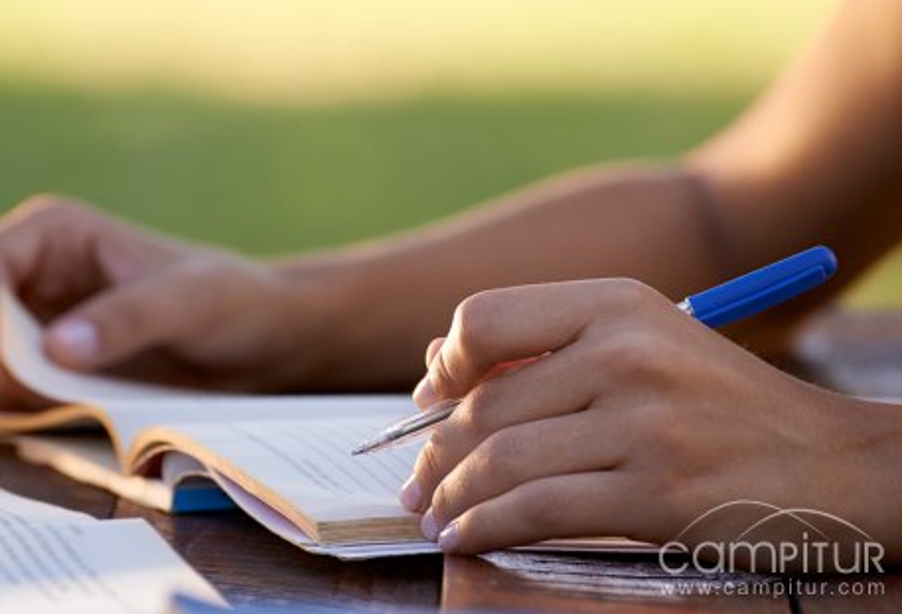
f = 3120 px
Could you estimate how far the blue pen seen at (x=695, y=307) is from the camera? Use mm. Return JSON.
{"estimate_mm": 847}
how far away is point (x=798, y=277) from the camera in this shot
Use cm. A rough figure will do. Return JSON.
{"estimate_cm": 84}
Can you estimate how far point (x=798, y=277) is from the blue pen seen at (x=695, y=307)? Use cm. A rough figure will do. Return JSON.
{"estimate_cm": 3}
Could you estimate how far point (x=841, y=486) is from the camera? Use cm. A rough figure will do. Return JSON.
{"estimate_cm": 82}
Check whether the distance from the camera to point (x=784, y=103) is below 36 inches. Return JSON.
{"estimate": false}
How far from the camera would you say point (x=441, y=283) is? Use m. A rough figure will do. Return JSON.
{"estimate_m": 1.14}
